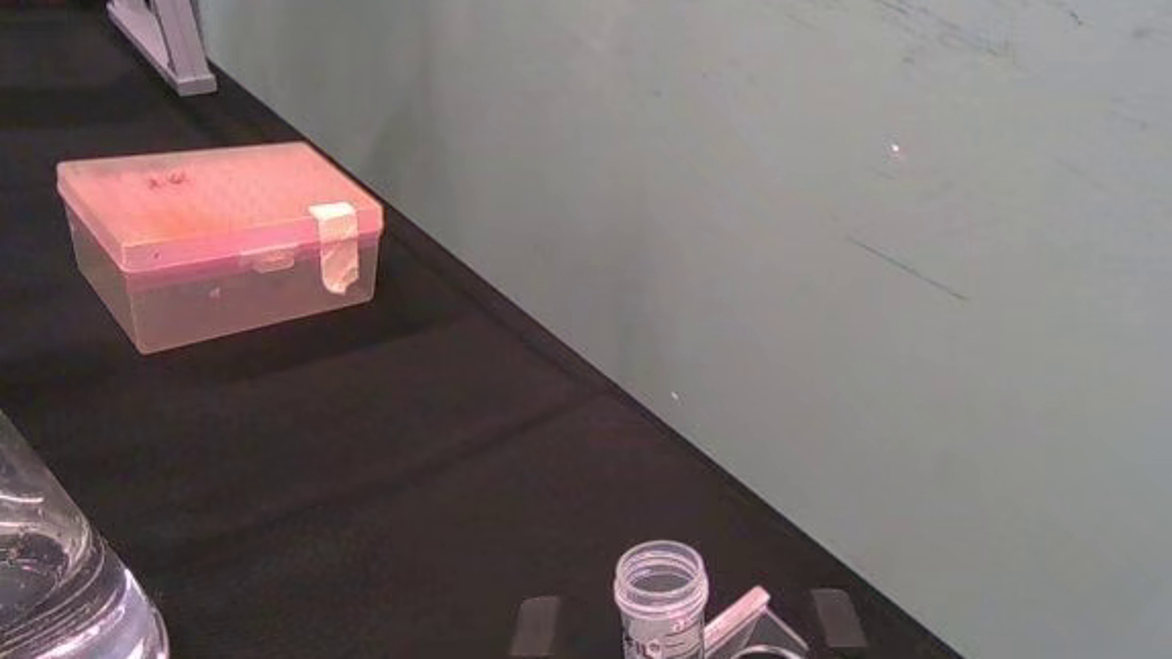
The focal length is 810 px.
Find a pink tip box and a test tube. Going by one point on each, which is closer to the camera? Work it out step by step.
Pink tip box: pixel (215, 241), depth: about 33.9 cm
Test tube: pixel (660, 588), depth: about 16.3 cm
Depths: 16.3 < 33.9
Closer to the camera: test tube
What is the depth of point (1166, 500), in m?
0.578
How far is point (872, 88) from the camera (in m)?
0.638
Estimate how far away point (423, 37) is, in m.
0.998
